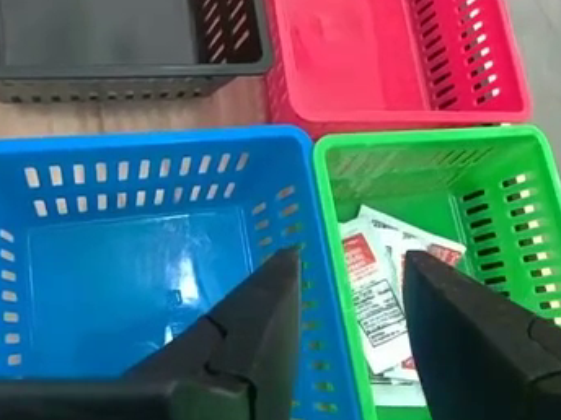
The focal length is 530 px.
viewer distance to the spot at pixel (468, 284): 87 millimetres
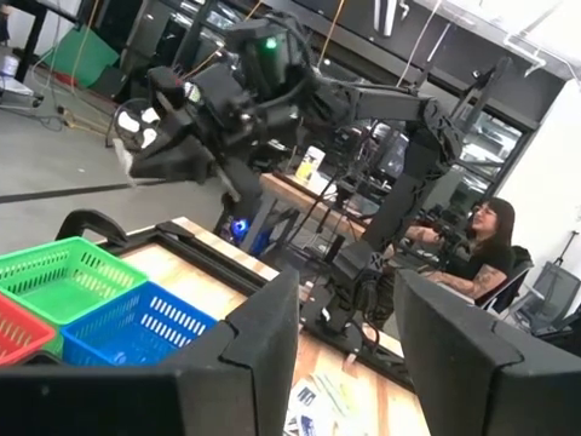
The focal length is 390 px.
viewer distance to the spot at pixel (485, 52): 3584 millimetres
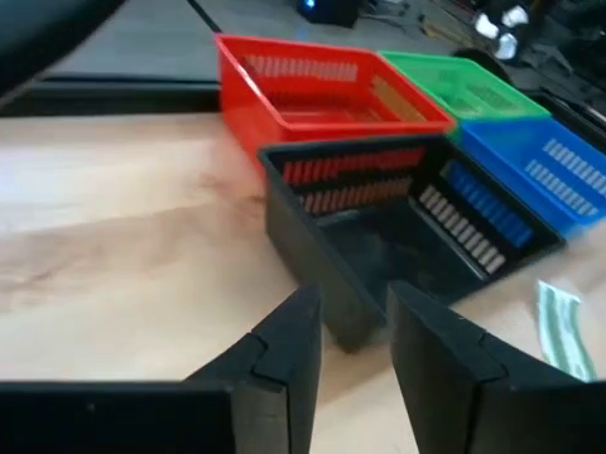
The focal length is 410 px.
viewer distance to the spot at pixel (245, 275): 214 millimetres
